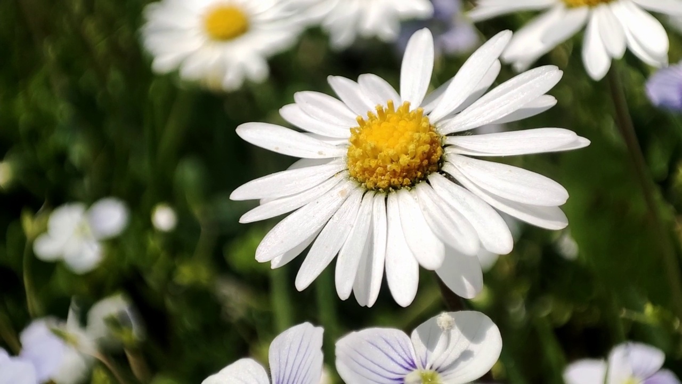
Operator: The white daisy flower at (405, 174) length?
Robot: 2.4 centimetres
